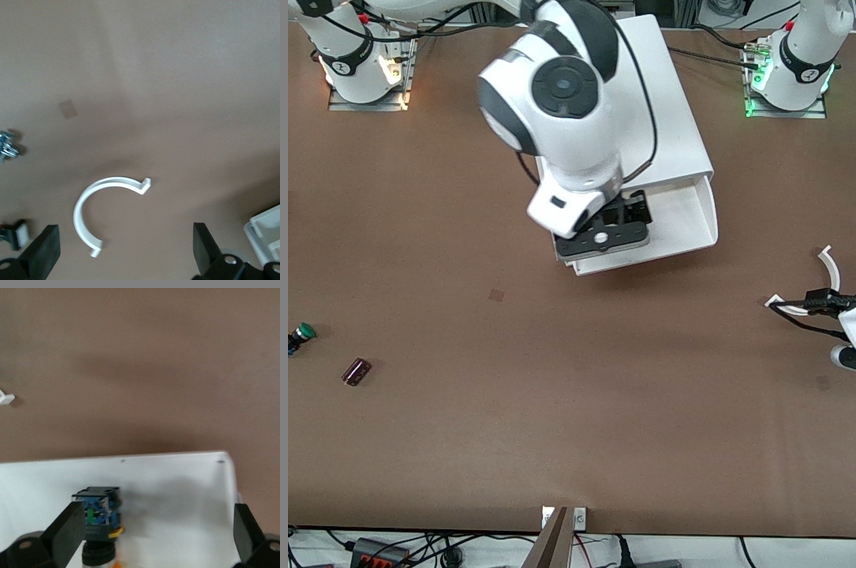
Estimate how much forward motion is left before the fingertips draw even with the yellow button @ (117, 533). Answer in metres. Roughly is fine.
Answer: 0.07
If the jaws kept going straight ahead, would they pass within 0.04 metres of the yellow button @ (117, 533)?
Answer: No
